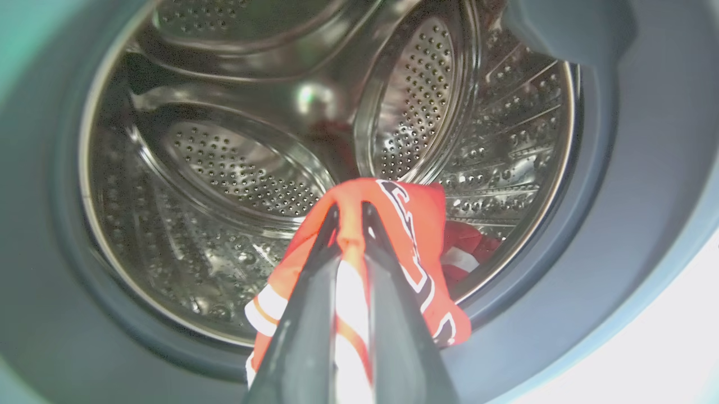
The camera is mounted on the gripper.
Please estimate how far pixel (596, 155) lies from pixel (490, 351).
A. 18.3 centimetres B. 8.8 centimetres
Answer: A.
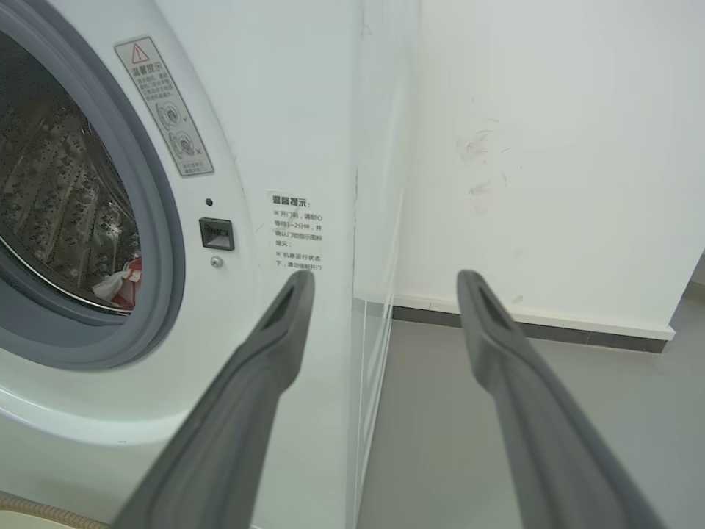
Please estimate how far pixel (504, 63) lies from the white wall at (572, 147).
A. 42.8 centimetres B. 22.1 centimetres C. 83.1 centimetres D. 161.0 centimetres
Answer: B.
